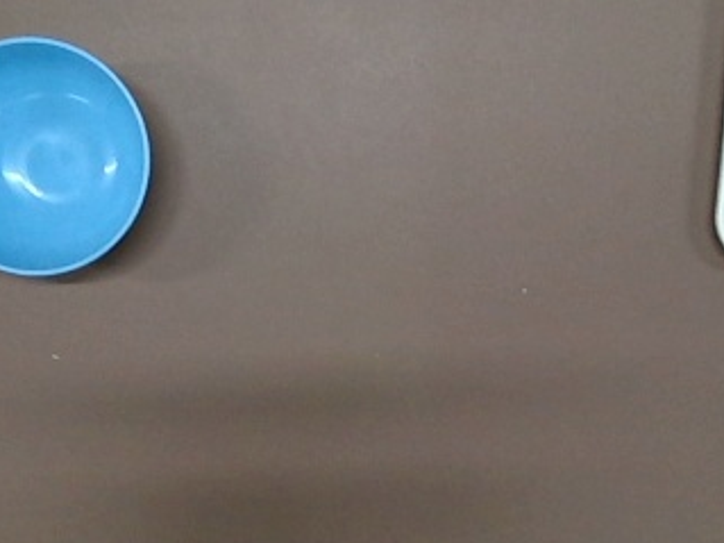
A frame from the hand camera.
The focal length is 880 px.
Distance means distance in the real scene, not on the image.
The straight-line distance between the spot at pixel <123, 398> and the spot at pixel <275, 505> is 11.9 centimetres.
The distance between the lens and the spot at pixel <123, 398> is 54.9 centimetres.
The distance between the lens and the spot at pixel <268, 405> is 55.5 centimetres.
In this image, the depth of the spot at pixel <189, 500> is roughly 55.6 centimetres.
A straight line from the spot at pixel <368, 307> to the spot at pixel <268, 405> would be 8.9 centimetres long.
